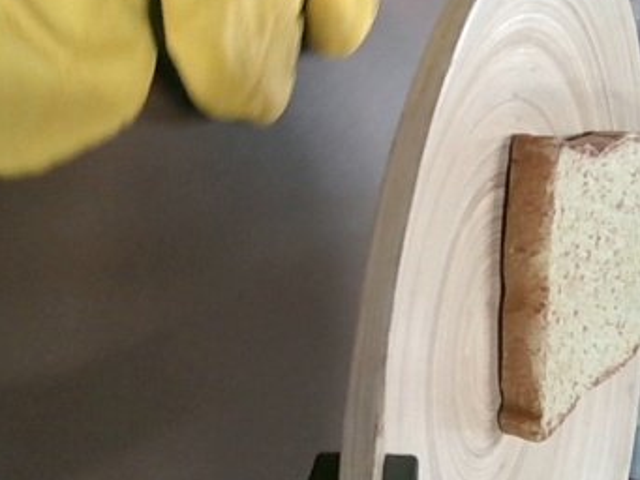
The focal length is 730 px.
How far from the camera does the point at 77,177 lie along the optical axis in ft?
0.742

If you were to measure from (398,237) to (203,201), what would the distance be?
0.143 metres

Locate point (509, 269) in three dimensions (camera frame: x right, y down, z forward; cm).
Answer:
(6.7, 1.0, 25.0)

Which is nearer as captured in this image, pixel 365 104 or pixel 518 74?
pixel 518 74

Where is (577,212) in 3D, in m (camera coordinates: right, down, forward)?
(0.094, -0.010, 0.256)

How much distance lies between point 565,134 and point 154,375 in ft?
0.594

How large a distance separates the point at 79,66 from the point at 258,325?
0.458 feet

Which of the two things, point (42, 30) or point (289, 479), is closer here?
point (42, 30)

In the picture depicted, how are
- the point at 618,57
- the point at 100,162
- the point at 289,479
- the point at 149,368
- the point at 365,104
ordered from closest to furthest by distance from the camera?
1. the point at 100,162
2. the point at 149,368
3. the point at 618,57
4. the point at 289,479
5. the point at 365,104

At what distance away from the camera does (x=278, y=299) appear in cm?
32.0

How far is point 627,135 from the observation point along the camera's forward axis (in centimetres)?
28.5

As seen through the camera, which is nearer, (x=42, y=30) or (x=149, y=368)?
(x=42, y=30)

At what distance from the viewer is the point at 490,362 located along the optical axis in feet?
0.817

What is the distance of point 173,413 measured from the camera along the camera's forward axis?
269 mm

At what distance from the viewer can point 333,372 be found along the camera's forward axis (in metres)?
0.364

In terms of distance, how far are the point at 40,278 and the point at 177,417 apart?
8.0cm

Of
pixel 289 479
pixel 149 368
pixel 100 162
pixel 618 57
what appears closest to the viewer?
pixel 100 162

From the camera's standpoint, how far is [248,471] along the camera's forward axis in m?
0.309

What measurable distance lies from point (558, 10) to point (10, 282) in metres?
0.198

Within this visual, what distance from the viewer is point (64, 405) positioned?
0.748ft

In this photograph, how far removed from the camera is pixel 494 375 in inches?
9.87

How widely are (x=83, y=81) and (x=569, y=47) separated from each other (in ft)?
0.568

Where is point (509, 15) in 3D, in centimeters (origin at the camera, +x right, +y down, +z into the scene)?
(6.1, -7.2, 22.7)
